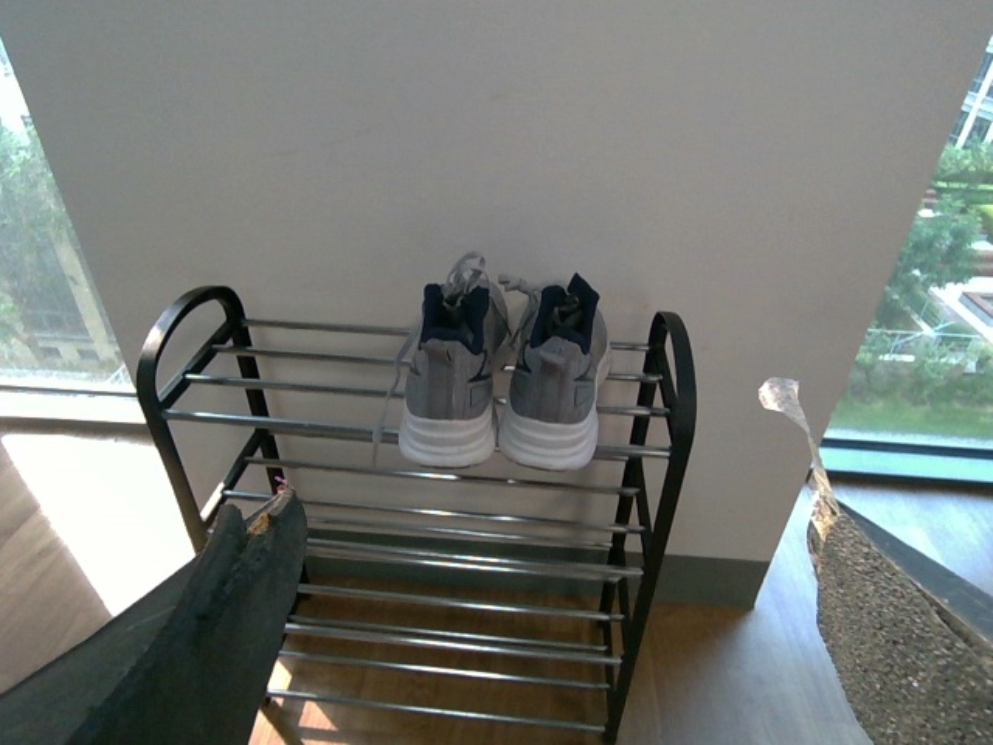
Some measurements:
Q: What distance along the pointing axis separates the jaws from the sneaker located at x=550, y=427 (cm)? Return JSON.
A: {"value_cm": 33}
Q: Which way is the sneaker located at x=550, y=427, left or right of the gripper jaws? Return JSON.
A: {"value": "right"}
